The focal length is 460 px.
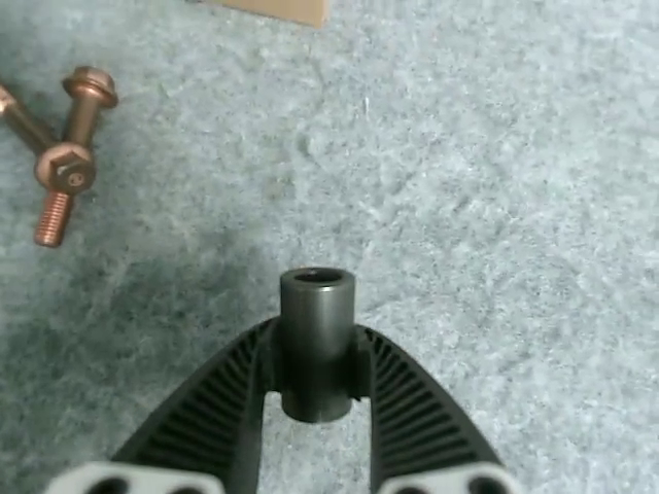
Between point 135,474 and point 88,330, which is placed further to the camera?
point 88,330

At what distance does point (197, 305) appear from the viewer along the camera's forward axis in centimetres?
17.4

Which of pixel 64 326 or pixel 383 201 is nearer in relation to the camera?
pixel 64 326

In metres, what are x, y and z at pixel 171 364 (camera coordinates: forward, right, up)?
(0.166, -0.061, -0.042)

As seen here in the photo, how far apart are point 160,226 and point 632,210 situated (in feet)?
0.684

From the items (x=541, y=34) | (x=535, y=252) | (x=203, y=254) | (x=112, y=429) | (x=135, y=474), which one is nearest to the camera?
(x=135, y=474)

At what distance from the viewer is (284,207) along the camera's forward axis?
192 millimetres

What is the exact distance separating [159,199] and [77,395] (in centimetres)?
7.7

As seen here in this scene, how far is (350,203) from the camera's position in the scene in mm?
197

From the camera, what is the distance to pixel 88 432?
0.509 feet

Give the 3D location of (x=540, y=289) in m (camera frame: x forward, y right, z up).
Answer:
(0.195, 0.083, -0.018)

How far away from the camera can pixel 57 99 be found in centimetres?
19.6

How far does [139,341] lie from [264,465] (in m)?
0.062

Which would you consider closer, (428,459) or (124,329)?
(428,459)

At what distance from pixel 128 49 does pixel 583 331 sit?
0.231 m

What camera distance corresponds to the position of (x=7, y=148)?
18.6 cm

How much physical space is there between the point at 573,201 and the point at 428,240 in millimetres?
73

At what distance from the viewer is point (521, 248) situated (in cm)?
20.1

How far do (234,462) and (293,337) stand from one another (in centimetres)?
3.7

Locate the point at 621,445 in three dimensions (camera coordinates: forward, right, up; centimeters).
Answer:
(17.7, 10.7, -7.6)

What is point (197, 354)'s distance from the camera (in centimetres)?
16.8

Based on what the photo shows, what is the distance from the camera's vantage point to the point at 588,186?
0.217 m

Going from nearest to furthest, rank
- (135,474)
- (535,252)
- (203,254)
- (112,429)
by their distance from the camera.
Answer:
(135,474)
(112,429)
(203,254)
(535,252)
